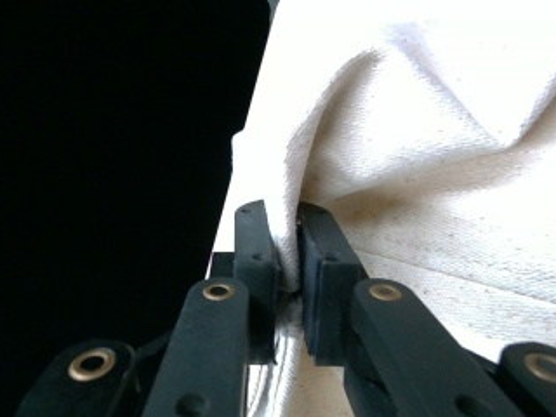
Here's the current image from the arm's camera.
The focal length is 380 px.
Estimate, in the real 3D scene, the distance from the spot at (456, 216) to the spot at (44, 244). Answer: roughly 1080 mm
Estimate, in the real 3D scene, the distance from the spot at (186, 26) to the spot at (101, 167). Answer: roughly 517 mm
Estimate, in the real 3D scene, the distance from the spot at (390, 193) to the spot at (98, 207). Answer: roughly 1051 mm
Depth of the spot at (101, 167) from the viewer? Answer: It's roughly 1040 mm from the lens.
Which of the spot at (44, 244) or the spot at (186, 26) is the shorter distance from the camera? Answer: The spot at (44, 244).
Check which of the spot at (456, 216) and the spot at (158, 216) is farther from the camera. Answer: The spot at (158, 216) is deeper.
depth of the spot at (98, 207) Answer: About 1045 mm.
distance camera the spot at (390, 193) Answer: 158 mm.
